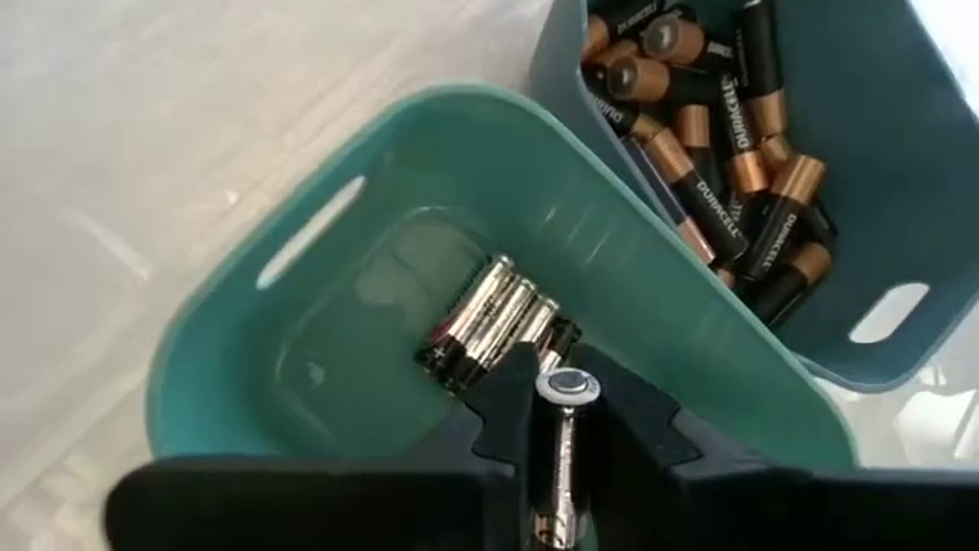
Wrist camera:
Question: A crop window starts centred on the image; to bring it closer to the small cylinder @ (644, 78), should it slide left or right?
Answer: Right.

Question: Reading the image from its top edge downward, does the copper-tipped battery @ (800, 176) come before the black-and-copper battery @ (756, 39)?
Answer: No.

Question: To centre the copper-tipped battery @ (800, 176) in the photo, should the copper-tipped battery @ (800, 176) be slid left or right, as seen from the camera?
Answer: Left.

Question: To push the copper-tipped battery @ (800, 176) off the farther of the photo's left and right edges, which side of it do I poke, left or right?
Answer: Right.

